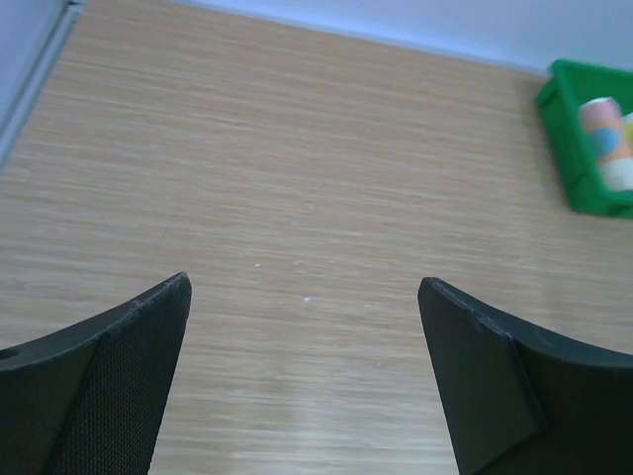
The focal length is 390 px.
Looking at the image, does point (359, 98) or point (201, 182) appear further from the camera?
point (359, 98)

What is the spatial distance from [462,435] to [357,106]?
491 mm

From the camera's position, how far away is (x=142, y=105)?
47.6 cm

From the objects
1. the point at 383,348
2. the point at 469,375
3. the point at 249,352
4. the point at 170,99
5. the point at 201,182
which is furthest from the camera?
the point at 170,99

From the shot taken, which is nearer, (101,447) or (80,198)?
(101,447)

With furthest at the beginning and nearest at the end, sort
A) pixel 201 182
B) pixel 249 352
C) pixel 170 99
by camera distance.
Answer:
1. pixel 170 99
2. pixel 201 182
3. pixel 249 352

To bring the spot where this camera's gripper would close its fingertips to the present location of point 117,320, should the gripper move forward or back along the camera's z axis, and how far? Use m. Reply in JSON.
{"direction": "back", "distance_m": 0.051}

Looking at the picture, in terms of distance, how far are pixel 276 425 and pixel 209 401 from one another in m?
0.065

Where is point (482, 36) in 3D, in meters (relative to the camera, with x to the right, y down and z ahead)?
(0.264, -0.325, 0.615)

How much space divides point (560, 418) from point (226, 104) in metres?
0.504

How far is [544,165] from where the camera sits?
1.827ft

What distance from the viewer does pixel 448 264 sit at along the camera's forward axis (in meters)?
0.457

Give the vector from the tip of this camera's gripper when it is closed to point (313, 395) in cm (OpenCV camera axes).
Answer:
(-0.1, 13.0, 21.9)

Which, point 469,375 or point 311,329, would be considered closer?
point 469,375

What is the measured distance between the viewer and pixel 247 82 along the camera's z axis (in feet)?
1.710

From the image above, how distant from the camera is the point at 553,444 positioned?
0.235ft

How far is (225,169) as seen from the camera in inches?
18.01

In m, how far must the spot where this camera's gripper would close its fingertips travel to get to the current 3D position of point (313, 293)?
0.266

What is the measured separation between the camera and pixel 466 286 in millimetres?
449

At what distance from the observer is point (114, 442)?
3.57 inches

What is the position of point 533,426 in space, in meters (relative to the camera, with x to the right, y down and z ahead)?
(0.043, 0.037, 0.076)

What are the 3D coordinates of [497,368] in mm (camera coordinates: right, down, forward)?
(42, 30, 91)

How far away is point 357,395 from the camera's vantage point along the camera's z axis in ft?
1.232

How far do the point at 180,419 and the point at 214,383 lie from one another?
0.040 m

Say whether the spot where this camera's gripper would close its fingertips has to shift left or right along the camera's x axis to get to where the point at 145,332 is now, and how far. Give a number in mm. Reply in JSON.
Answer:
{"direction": "left", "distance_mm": 45}

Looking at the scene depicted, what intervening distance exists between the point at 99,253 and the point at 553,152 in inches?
24.07

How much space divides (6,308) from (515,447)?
425mm
